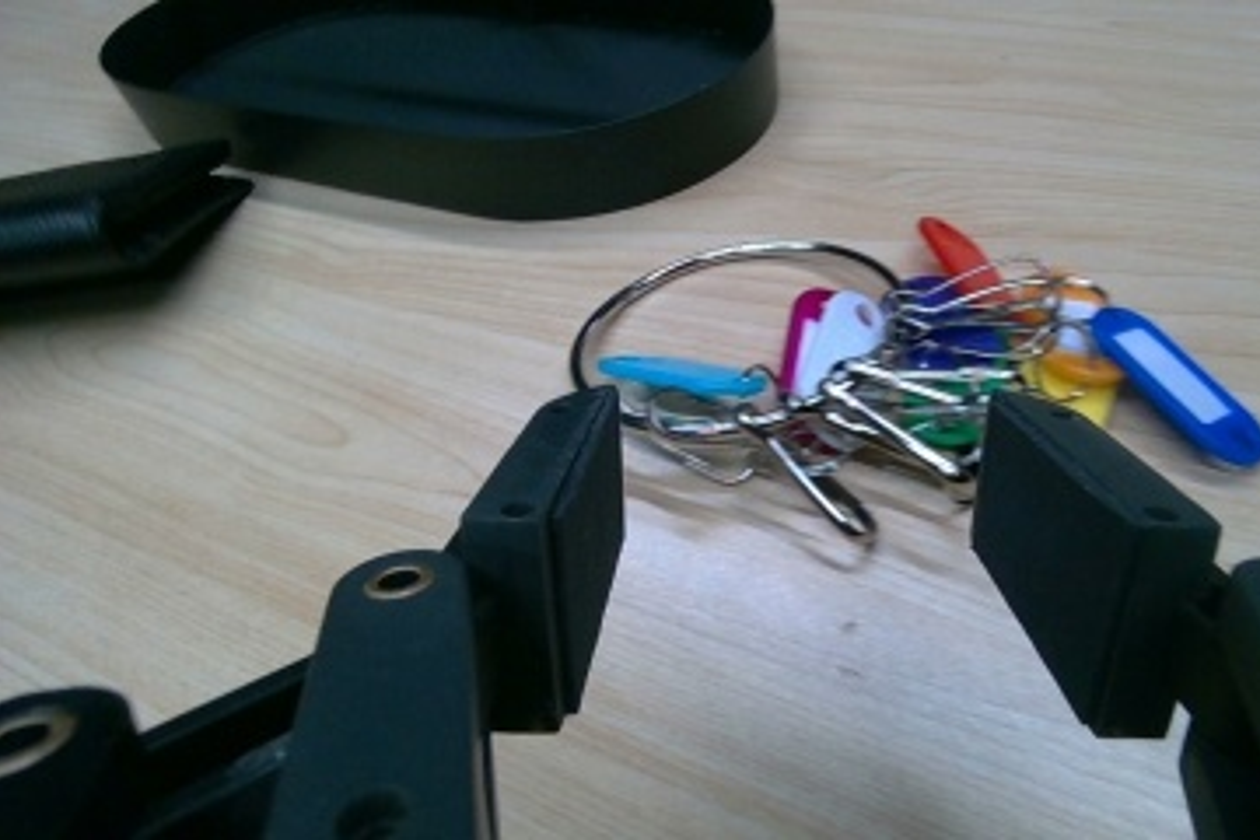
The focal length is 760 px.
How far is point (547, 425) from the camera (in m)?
0.09
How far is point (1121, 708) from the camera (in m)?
0.08
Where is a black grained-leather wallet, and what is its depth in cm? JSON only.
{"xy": [96, 218], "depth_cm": 21.7}
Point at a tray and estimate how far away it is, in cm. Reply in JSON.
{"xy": [523, 110], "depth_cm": 30.2}
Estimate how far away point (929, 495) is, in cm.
16.7
